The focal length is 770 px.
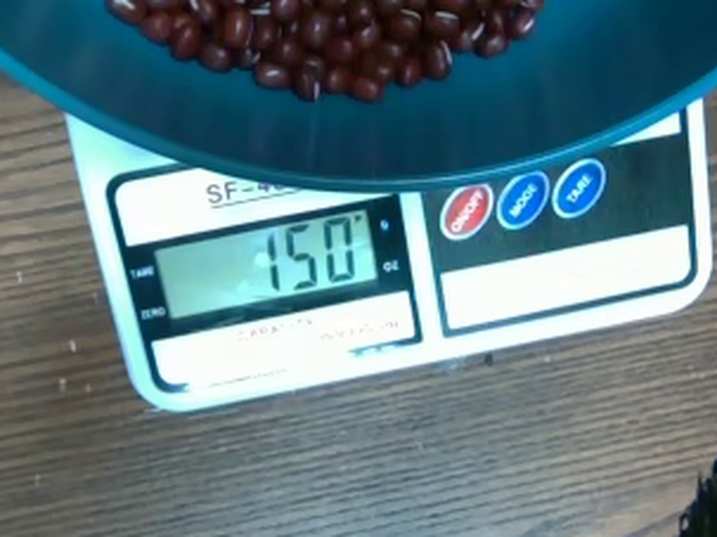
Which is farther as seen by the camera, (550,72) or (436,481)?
(436,481)

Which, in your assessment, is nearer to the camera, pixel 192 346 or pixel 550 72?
pixel 550 72

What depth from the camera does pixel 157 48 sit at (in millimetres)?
146

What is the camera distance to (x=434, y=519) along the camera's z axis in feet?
0.72

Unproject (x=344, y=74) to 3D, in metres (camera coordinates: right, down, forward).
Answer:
(-0.003, -0.039, 0.152)

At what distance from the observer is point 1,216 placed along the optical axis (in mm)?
198

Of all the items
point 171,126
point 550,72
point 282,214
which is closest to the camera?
point 171,126

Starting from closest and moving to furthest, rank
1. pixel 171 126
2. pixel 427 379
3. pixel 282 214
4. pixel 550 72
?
pixel 171 126 < pixel 550 72 < pixel 282 214 < pixel 427 379

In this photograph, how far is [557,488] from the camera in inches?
8.77

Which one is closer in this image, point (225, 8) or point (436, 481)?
point (225, 8)

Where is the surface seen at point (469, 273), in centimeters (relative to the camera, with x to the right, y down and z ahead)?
(2.8, 0.1, 19.5)

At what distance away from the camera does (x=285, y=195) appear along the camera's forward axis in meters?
0.18

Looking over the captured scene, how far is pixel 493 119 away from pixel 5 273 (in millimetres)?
138

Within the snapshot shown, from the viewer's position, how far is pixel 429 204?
189mm

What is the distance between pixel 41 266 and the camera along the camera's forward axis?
0.658ft

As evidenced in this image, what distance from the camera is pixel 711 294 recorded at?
21.9 centimetres

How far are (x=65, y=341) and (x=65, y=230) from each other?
0.098ft

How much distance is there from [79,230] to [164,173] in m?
0.04

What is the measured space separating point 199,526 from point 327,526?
0.04 meters

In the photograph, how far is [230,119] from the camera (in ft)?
0.41

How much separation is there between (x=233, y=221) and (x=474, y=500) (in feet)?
0.35

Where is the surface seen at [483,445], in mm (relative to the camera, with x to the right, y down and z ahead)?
(35, 50, 219)

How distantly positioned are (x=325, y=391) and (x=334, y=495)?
0.099 feet
